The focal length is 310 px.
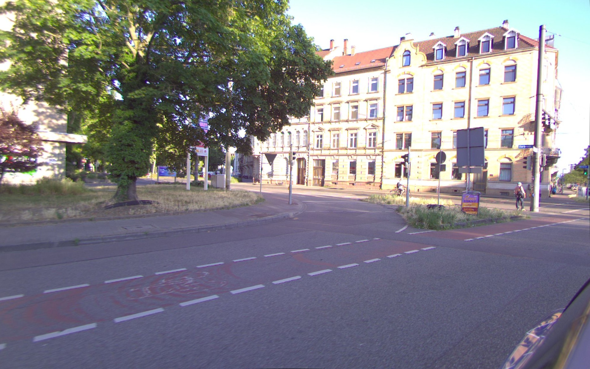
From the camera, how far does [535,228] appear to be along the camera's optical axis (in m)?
10.3

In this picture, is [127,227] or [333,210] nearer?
[127,227]

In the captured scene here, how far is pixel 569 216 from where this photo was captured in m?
14.5

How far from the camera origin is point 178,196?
1572cm

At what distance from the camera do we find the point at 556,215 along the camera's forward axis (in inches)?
584

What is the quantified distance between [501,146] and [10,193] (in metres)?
40.7

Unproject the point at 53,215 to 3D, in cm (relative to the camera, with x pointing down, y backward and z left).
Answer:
(96, -885, 690)

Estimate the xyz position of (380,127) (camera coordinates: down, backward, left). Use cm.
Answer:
(-676, -4009, -1171)

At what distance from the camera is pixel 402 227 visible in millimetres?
10277

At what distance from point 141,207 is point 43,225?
306 cm

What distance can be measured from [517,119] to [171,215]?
36.5m

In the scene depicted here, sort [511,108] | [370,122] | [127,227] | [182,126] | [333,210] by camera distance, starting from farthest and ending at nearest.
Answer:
[370,122] > [511,108] > [182,126] > [333,210] > [127,227]

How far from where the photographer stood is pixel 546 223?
11925mm

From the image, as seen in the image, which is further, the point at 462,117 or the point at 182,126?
the point at 462,117

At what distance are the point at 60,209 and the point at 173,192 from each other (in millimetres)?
8746

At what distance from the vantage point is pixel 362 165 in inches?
1627

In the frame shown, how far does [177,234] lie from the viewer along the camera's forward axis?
8646 mm

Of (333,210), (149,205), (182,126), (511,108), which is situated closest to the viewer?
(149,205)

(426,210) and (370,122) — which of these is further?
(370,122)

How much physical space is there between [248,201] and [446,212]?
9.11 meters

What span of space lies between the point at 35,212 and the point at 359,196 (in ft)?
70.2

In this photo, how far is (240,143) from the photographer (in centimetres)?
1674

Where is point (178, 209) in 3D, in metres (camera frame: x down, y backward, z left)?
(1.04, -11.52, 4.25)
